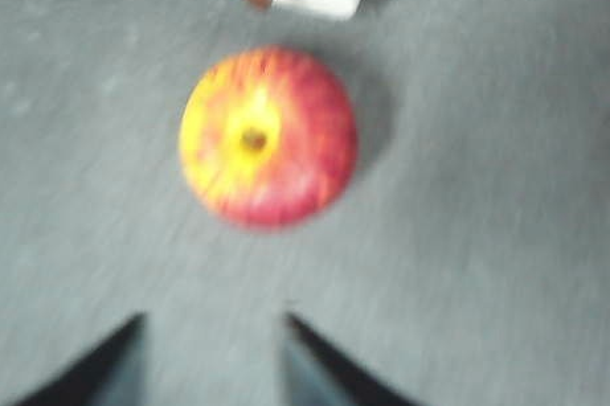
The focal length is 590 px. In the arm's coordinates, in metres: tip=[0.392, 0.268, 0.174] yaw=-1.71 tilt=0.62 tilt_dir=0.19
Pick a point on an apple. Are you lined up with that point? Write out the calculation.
Apple: pixel (267, 136)
Where the gripper would land if it went straight down: (287, 332)
Gap right in the picture ≈ 0.000 m
Gap up in the picture ≈ 0.074 m
Picture right, in the arm's axes = (cos(yaw), sin(yaw)) = (cos(-1.71), sin(-1.71)) = (-0.139, -0.990)
Picture up, in the arm's axes = (-sin(yaw), cos(yaw)) = (0.990, -0.139)
Move = gap right × picture right + gap up × picture up = 0.000 × (-0.139, -0.990) + 0.074 × (0.990, -0.139) = (0.073, -0.010) m
Target = tip + move = (0.392, 0.268) + (0.073, -0.010) = (0.465, 0.258) m
Distance to move = √(0.073² + (-0.010)²) = 0.074 m
Lined up (within 0.02 m)? 0.074 ≥ 0.02, so no
